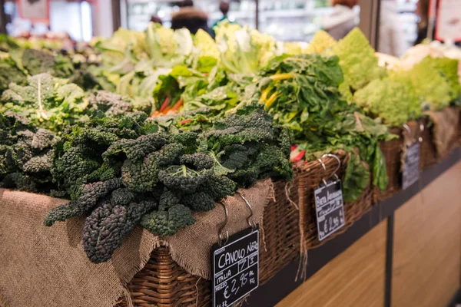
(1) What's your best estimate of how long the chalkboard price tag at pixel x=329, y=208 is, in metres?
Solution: I'd say 0.139 metres.
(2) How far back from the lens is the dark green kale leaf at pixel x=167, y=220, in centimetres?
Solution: About 120.3 centimetres from the camera.
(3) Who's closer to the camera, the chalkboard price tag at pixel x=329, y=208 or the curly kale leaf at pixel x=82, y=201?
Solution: That's the curly kale leaf.
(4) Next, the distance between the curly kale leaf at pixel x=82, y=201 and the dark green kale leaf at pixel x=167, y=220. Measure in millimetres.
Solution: ~157 millimetres
